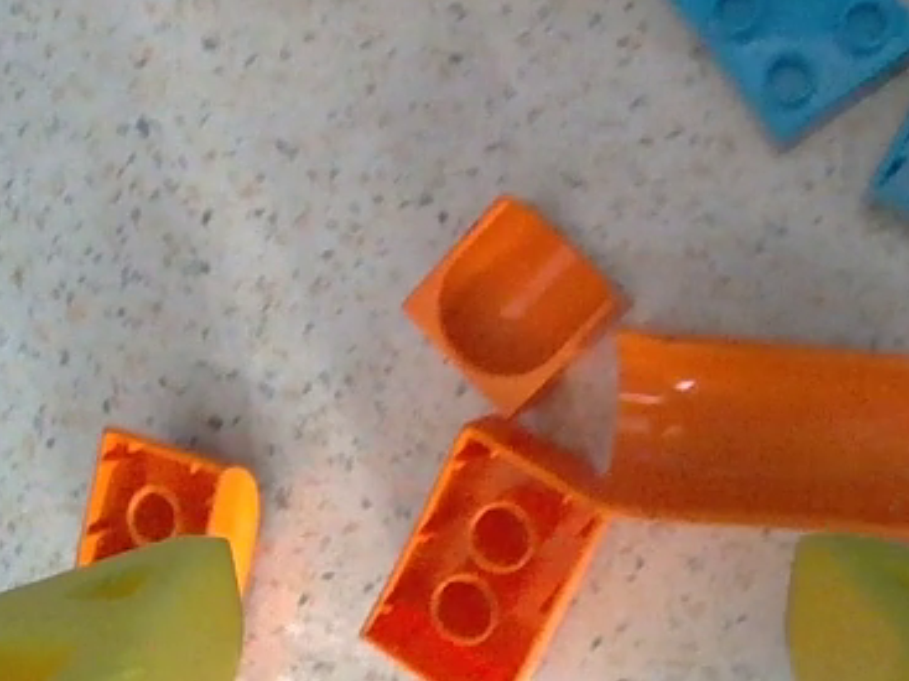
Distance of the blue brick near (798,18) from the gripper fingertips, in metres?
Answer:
0.122
